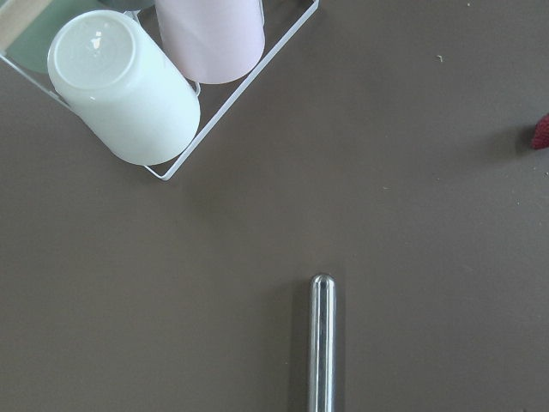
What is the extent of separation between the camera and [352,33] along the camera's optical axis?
38.4 cm

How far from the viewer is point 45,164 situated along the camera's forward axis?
14.49 inches

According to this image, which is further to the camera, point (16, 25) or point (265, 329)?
point (265, 329)

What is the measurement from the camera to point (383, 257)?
1.202 feet

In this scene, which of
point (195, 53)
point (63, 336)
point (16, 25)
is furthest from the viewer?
point (63, 336)

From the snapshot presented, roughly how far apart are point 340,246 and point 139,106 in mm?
217

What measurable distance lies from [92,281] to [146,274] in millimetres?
49

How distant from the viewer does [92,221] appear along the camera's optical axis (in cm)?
36.4

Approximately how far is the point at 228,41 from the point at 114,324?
25.9cm

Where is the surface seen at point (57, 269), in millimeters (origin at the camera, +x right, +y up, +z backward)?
(-196, -56, -360)

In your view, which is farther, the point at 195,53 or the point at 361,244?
the point at 361,244

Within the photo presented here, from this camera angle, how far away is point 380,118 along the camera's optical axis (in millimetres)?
378

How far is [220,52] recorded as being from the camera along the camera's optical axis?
0.262 metres

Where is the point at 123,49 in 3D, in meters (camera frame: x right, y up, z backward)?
(-0.081, 0.085, -0.212)

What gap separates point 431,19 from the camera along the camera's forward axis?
38.7 centimetres

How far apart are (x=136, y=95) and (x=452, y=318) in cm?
32.1

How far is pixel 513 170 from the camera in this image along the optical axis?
375 millimetres
